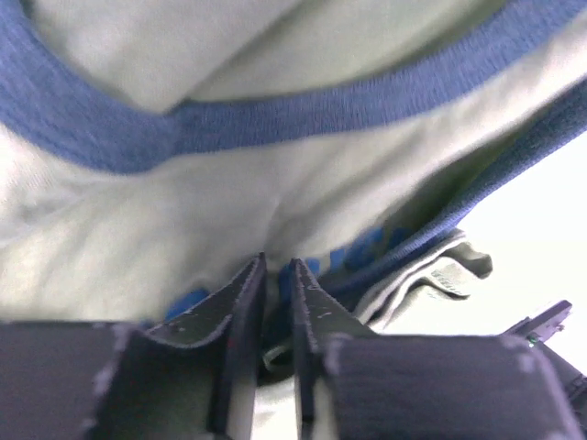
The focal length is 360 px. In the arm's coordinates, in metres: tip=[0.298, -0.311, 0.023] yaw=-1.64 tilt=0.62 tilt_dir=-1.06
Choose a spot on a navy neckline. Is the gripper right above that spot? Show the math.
Navy neckline: at (49, 105)
Where the gripper would land: (277, 264)
Gap right in the image ≈ -0.060 m
Gap up in the image ≈ 0.073 m
Image right, in the arm's axes = (cos(yaw), sin(yaw)) = (cos(-1.64), sin(-1.64)) = (-0.069, -0.998)
Image up, in the arm's axes = (-sin(yaw), cos(yaw)) = (0.998, -0.069)
Move = gap right × image right + gap up × image up = -0.060 × (-0.069, -0.998) + 0.073 × (0.998, -0.069) = (0.077, 0.055) m
Goal = tip + move = (0.298, -0.311) + (0.077, 0.055) = (0.375, -0.256) m
Length of the move = √(0.077² + 0.055²) = 0.095 m
Lined up (within 0.02 m)? 0.095 ≥ 0.02, so no
